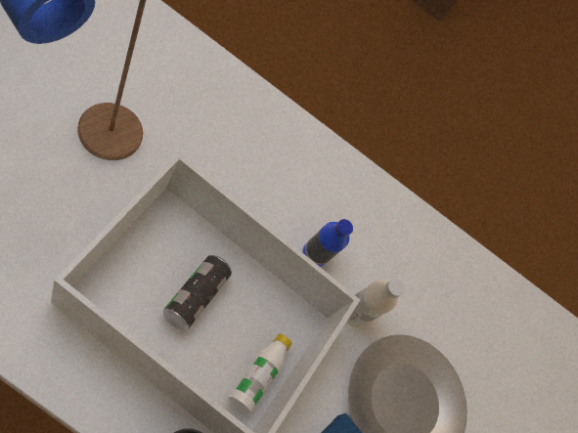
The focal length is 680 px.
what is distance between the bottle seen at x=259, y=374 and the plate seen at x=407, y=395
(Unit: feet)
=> 1
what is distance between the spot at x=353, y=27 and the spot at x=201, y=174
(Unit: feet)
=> 6
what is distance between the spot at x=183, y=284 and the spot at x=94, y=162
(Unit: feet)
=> 1
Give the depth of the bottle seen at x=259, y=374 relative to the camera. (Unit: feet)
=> 4
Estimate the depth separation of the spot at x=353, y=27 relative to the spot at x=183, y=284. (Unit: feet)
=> 5
